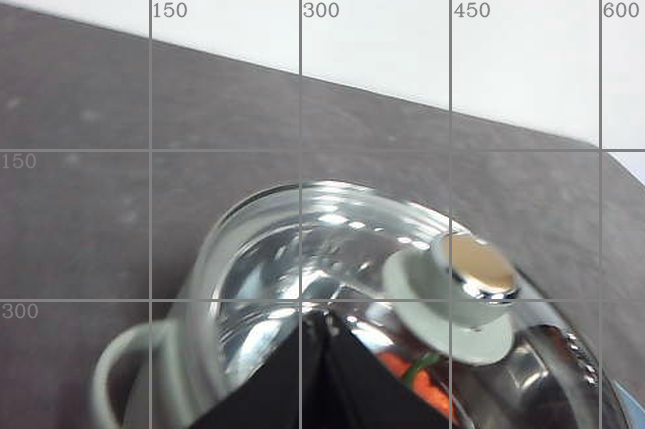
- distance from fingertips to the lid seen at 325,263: 249mm
